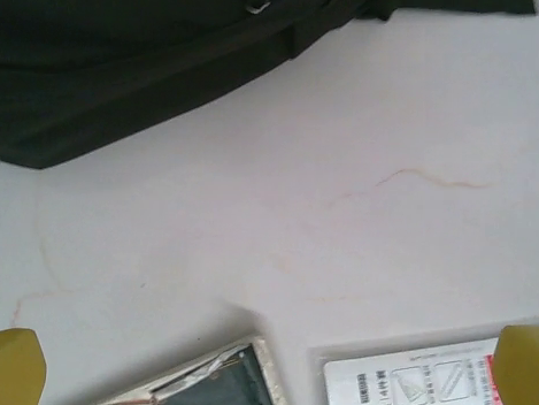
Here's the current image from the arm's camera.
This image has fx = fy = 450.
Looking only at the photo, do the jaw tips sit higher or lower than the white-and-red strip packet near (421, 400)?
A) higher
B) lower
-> A
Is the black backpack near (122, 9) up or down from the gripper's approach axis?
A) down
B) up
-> B
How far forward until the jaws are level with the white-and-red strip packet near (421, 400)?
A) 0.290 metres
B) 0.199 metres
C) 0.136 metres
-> C
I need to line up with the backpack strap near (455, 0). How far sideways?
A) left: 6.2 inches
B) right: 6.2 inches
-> B
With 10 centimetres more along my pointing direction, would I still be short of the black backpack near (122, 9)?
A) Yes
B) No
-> A
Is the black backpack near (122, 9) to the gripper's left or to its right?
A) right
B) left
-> B
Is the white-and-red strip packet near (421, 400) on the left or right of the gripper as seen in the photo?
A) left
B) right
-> B
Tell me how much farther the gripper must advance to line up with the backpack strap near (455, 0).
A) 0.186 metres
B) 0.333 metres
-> B
